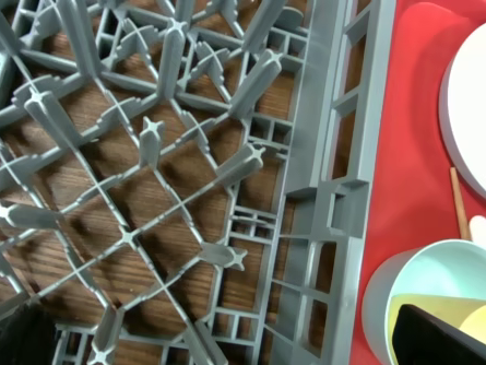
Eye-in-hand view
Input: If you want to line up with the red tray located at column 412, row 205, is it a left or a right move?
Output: right
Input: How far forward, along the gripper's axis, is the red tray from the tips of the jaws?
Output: about 0.195 m
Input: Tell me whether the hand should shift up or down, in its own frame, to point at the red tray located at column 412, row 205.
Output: down
